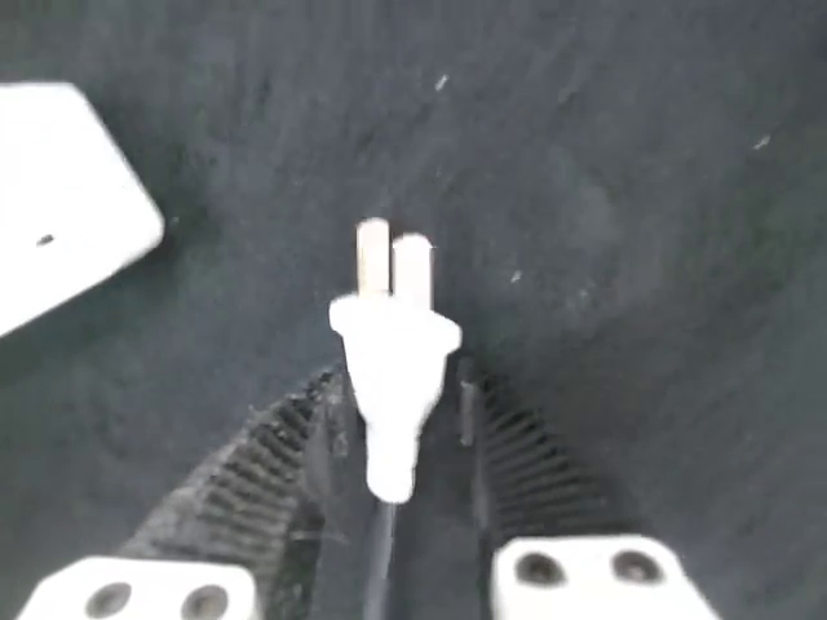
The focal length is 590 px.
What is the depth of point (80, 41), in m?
0.097
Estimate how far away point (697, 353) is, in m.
0.118
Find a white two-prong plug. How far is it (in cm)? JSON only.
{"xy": [401, 342], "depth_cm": 10.8}
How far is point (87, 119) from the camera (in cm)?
9.5
